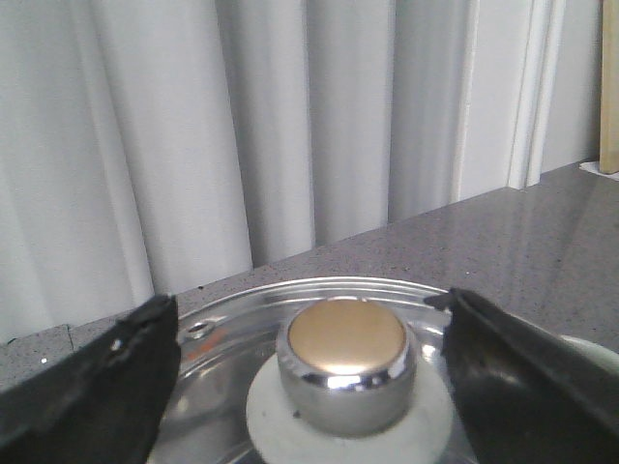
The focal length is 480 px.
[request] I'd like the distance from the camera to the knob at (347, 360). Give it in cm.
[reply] about 15.4 cm
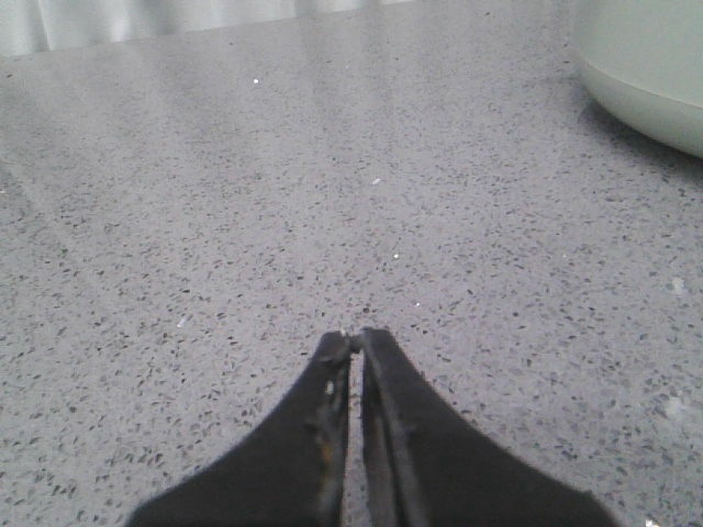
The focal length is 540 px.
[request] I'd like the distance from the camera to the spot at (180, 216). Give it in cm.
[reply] about 27.1 cm
